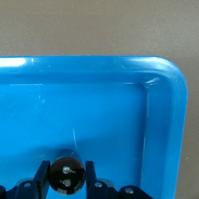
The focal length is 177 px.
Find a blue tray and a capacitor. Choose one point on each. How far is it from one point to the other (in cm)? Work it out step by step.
Blue tray: at (163, 136), depth ≈ 17.3 cm
Capacitor: at (66, 176), depth ≈ 14.1 cm
Offset in the image plane ≈ 9.8 cm
Depth offset = 17.3 - 14.1 = 3.2 cm
Total distance = √(offset in the image plane² + depth offset²) = √(9.8² + 3.2²) = 10.3 cm
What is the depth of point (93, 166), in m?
0.149
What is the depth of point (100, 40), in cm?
17.3
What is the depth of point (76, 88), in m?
0.178
